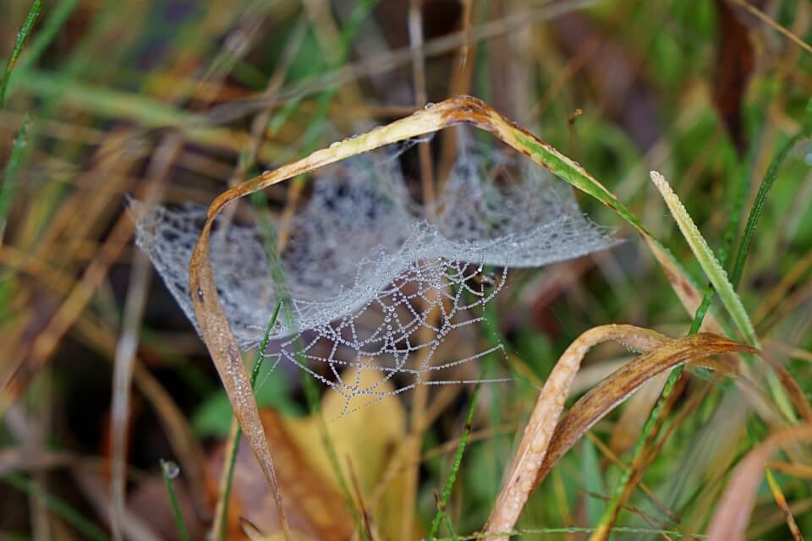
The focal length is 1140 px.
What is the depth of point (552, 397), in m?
0.199
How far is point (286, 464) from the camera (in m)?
0.276
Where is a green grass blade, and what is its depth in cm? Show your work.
Location: (707, 260)
Edge pixels: (655, 171), (758, 347)
Apparent span = sqrt((758 - 655)**2 + (347 - 171)**2) = 204 px
Actual span ~ 3.8 cm
Depth = focal length * actual span / apparent span = 1140 * 3.8 / 204 = 21.2 cm
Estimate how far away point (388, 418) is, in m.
0.295
